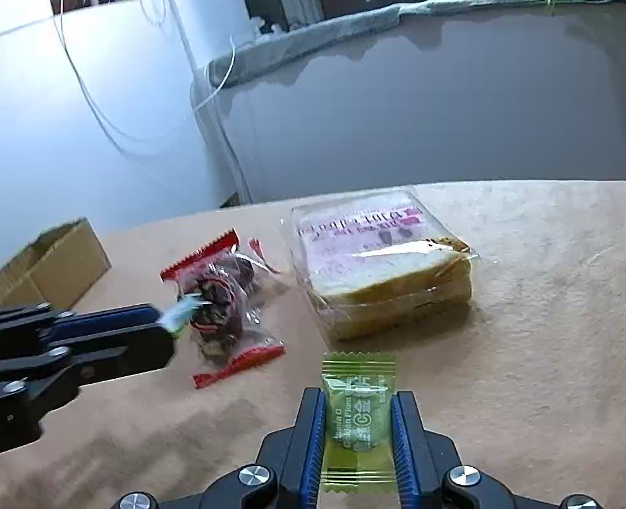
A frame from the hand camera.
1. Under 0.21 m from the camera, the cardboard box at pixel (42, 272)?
Nope.
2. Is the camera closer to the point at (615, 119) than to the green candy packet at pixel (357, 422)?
Nope.
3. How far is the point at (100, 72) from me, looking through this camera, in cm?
56.9 cm.
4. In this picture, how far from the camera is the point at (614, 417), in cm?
10.9 cm.
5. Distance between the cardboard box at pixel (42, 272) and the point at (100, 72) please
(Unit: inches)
17.2 in.
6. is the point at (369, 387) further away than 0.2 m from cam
Nope.
